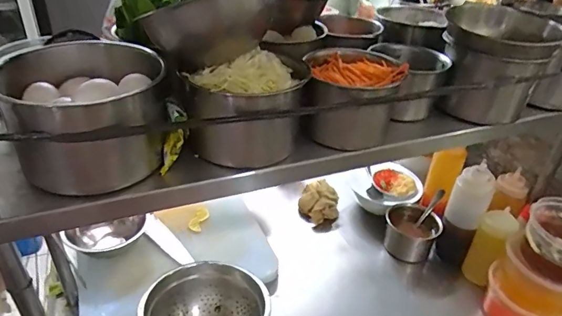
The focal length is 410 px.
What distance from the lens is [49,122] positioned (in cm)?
36.5

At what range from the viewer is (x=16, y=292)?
47.4 cm

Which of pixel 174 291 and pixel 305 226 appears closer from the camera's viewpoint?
pixel 174 291

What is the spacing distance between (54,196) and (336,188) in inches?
30.67

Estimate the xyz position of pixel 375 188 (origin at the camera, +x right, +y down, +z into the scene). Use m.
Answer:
(0.235, 0.075, 1.017)

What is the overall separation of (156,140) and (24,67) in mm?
170

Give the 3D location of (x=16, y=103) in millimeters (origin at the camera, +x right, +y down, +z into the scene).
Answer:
(-226, -47, 349)

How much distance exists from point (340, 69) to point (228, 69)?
170 mm

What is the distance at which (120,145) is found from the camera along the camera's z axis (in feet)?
1.31

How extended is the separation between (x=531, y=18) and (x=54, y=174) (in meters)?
0.66

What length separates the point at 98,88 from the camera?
42.3cm

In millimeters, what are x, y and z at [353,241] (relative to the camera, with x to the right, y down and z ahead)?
(177, 204, 995)

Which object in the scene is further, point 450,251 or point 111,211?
point 450,251

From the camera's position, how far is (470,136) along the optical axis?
23.63 inches

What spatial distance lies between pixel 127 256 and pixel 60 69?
47.6 cm

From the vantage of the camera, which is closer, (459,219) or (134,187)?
(134,187)

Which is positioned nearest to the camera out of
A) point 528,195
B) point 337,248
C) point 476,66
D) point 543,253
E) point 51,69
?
point 51,69

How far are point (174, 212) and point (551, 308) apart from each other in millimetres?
797

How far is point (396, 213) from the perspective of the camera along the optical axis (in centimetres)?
97.2

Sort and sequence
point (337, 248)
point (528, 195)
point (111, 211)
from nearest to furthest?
1. point (111, 211)
2. point (528, 195)
3. point (337, 248)

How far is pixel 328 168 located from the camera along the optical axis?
0.54 m

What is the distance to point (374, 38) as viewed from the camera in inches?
25.92

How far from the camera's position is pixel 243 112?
17.54 inches
